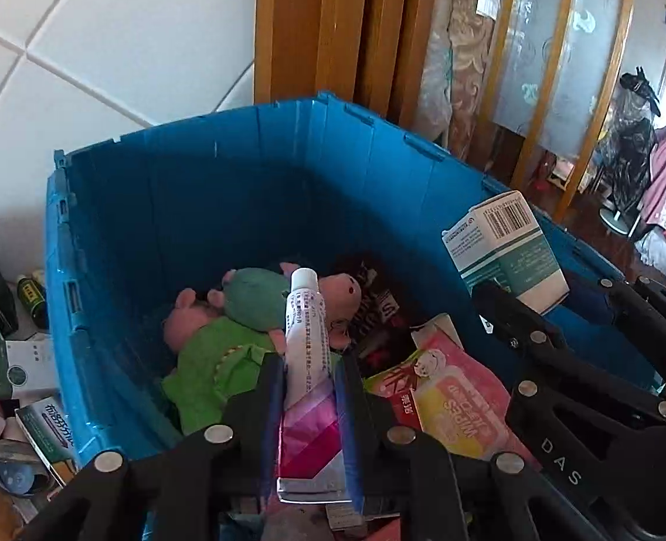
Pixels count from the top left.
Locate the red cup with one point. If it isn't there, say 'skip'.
skip
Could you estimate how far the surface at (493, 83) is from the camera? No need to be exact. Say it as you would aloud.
One hundred fourteen centimetres
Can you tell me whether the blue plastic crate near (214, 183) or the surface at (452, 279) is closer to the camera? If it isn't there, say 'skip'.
The surface at (452, 279)
